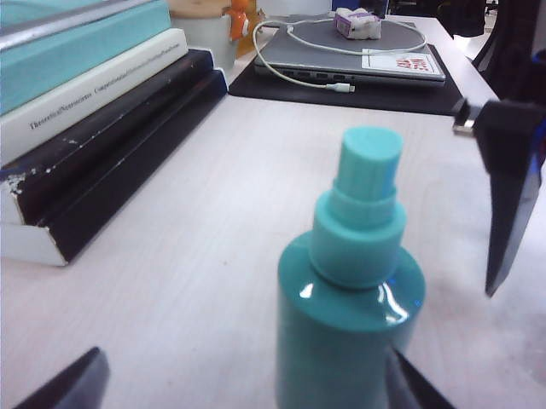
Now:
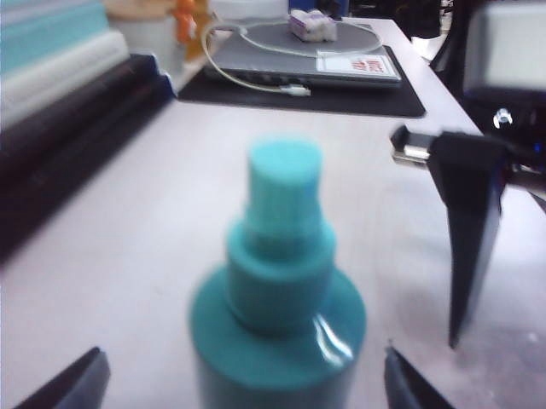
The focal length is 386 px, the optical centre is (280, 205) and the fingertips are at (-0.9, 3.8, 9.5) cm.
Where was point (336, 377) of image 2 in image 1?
[398, 330]
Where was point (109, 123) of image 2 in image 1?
[173, 113]
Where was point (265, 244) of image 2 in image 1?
[351, 211]
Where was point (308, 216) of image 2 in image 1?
[387, 189]
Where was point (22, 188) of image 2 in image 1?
[105, 168]
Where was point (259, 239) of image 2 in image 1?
[346, 206]
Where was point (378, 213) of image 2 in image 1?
[422, 204]
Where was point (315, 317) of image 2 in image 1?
[381, 283]
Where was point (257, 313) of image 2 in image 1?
[340, 271]
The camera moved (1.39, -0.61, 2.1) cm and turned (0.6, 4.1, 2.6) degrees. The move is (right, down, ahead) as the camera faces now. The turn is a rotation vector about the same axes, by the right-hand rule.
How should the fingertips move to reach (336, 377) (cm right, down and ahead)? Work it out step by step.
Same point in image 1: (398, 330)
Lens distortion: small
Without the rotation = (398, 330) rotated by (-0.6, -4.1, -2.6) degrees = (374, 327)
Disparity in y = 327 − 377 = -50 px
Pixels from centre = 327 − 205 = 122 px
Depth = (focal length × move down − pixels from centre × move ahead) ÷ disparity = (386 × (-0.61) − 122 × 2.1) ÷ (-50) = (-235.46 − 256.2) ÷ (-50) = -491.66 ÷ (-50) = 9.8 cm
Right of the camera = (x − centre x) × depth ÷ focal length = (336 − 280) × 9.8 ÷ 386 = 1.4 cm
Down from the camera = (y − centre y) × depth ÷ focal length = (377 − 205) × 9.8 ÷ 386 = 4.4 cm
From the fingertips = (right, down, depth) − fingertips = (1.4, 4.4, 9.8) − (-0.9, 3.8, 9.5) = (2.3, 0.6, 0.3) cm
Would the fingertips close on that exact spot? maybe
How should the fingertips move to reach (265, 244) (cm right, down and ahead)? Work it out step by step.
Same point in image 1: (351, 211)
Lens distortion: small
Without the rotation = (351, 211) rotated by (-0.6, -4.1, -2.6) degrees = (323, 212)
Disparity in x = 323 − 265 = 58 px
Pixels from centre = 323 − 280 = 43 px
Depth = (focal length × move right − pixels from centre × move ahead) ÷ disparity = (386 × 1.39 − 43 × 2.1) ÷ 58 = (536.54 − 90.3) ÷ 58 = 446.24 ÷ 58 = 7.7 cm
Right of the camera = (x − centre x) × depth ÷ focal length = (265 − 280) × 7.7 ÷ 386 = -0.3 cm
Down from the camera = (y − centre y) × depth ÷ focal length = (244 − 205) × 7.7 ÷ 386 = 0.8 cm
From the fingertips = (right, down, depth) − fingertips = (-0.3, 0.8, 7.7) − (-0.9, 3.8, 9.5) = (0.6, -3.0, -1.8) cm
Would the fingertips close on that exact spot? no
